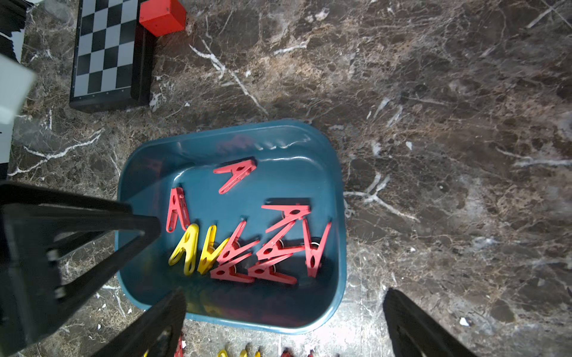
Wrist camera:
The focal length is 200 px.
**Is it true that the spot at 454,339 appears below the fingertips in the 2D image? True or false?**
True.

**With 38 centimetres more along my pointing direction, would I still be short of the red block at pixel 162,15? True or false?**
false

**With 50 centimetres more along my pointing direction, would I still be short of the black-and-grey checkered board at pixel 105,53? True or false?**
false

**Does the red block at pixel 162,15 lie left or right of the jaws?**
My answer: left.

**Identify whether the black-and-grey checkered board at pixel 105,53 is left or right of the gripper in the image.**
Going by the photo, left.

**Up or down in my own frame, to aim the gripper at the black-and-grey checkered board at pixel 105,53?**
Go up.

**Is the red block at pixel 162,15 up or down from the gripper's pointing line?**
Go up.

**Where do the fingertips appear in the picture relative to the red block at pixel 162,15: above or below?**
In the picture, the fingertips are below the red block at pixel 162,15.

